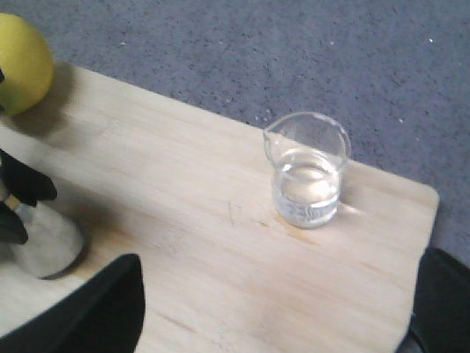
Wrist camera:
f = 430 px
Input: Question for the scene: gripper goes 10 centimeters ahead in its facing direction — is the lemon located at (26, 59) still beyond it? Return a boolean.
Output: True
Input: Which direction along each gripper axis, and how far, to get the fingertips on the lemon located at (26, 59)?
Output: You'd move 181 millimeters to the left, 32 millimeters up and 221 millimeters forward.
